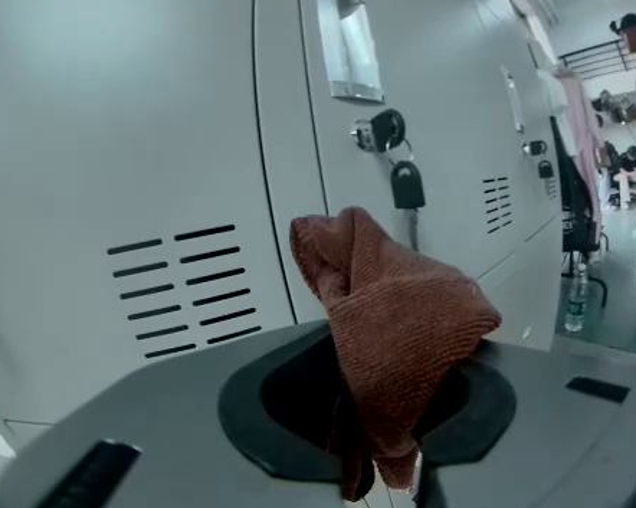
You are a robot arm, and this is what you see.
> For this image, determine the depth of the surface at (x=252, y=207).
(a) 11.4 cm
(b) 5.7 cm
a
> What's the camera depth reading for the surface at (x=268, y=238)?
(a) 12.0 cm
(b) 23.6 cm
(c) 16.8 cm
a
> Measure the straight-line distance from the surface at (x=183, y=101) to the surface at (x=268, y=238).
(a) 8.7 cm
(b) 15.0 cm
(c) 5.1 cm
a
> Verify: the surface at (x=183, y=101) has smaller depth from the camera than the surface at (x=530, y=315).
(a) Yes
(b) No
a
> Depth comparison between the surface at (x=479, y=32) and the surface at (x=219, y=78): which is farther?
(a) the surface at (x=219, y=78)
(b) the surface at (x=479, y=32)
b
